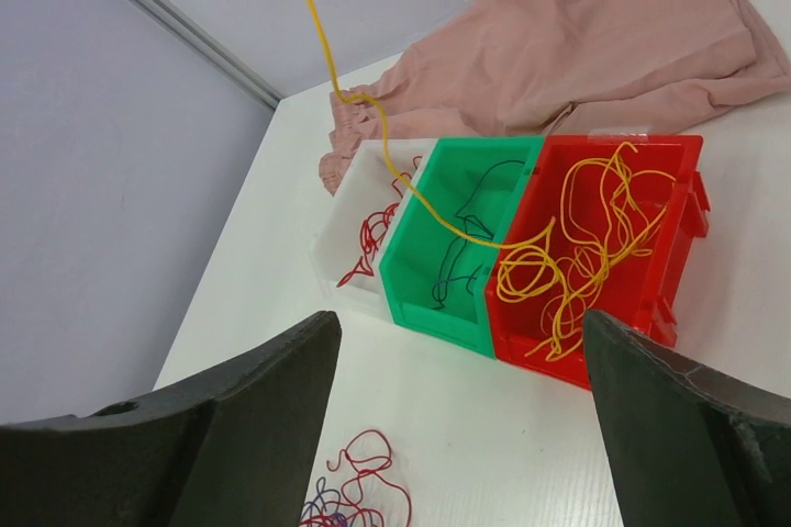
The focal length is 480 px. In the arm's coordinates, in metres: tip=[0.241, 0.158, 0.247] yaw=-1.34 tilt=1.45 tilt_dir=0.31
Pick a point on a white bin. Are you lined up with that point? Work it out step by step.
White bin: pixel (366, 194)
Where the gripper would land if lowered straight down: (652, 440)
Gap right in the image ≈ -0.249 m
Gap up in the image ≈ 0.288 m
Image right, in the arm's axes = (cos(yaw), sin(yaw)) = (cos(-1.34), sin(-1.34)) = (0.229, -0.973)
Image up, in the arm's axes = (-sin(yaw), cos(yaw)) = (0.973, 0.229)
Move = gap right × image right + gap up × image up = -0.249 × (0.229, -0.973) + 0.288 × (0.973, 0.229) = (0.223, 0.308) m
Goal = tip + move = (0.241, 0.158) + (0.223, 0.308) = (0.464, 0.466) m
Distance to move = √(0.223² + 0.308²) = 0.380 m
Lined up (within 0.02 m)? 0.380 ≥ 0.02, so no
